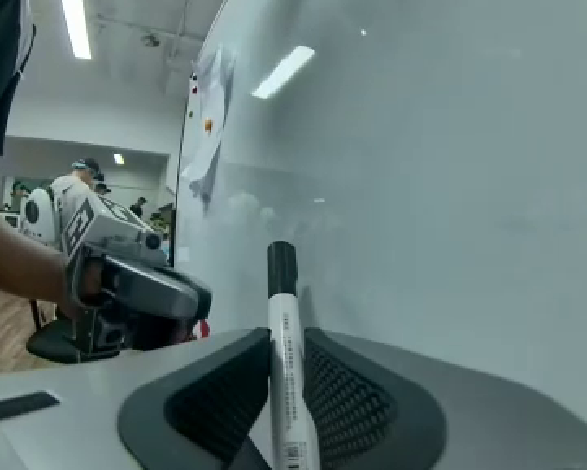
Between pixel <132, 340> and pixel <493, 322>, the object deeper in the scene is pixel <132, 340>.
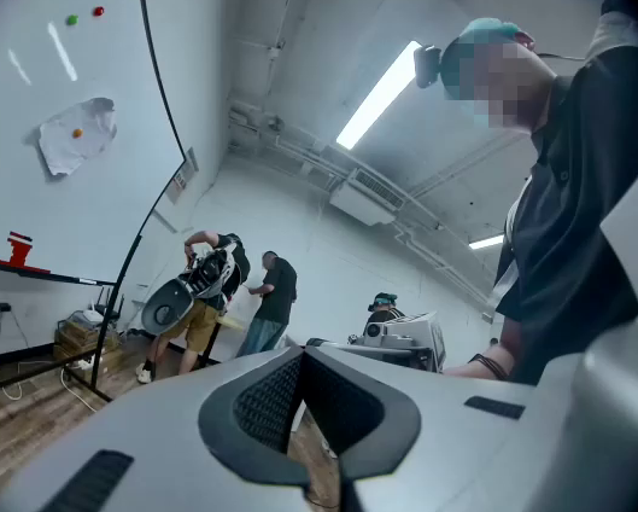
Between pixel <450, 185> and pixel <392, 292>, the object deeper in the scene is pixel <392, 292>.
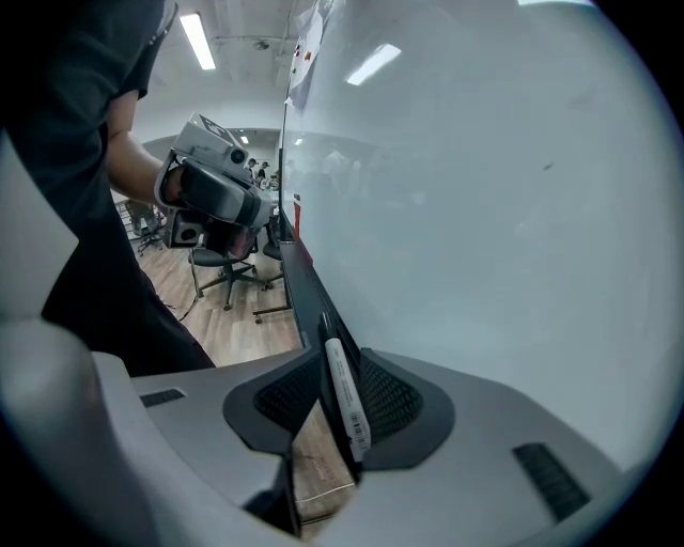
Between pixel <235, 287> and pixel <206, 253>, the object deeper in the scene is pixel <235, 287>.
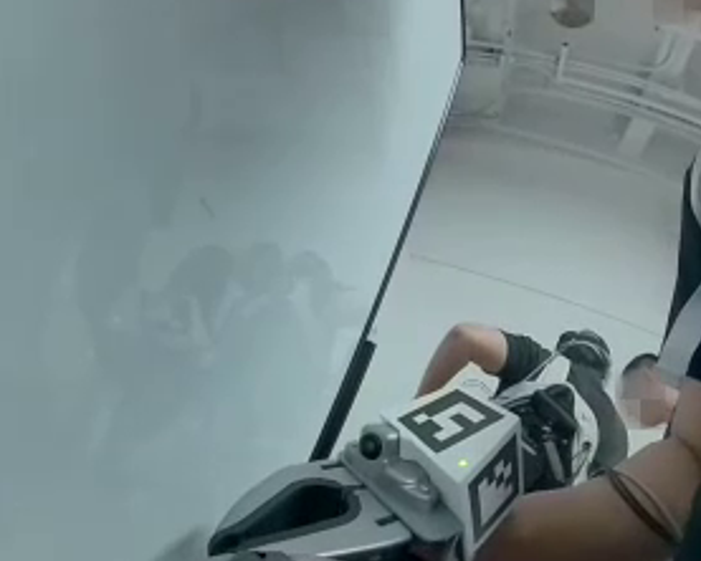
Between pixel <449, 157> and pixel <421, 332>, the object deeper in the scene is pixel <449, 157>.
